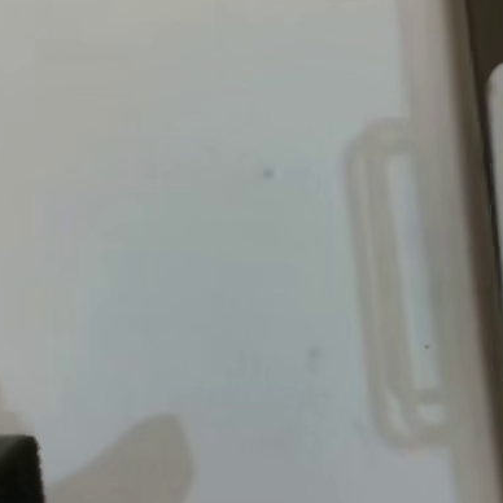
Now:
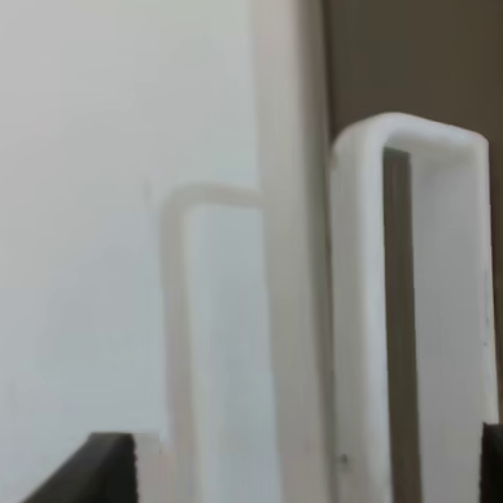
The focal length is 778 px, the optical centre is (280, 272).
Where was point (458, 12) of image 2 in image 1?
out of view
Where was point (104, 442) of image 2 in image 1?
on the gripper
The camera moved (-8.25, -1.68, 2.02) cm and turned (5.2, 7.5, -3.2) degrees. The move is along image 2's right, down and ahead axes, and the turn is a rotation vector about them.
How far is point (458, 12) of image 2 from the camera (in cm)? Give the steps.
Match in image 1: out of view, so can't triangulate
Depth by eye ≈ 27.0 cm
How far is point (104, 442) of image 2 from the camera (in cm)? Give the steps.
Match in image 1: it moves with the camera, so can't triangulate
Depth by eye ≈ 11.1 cm
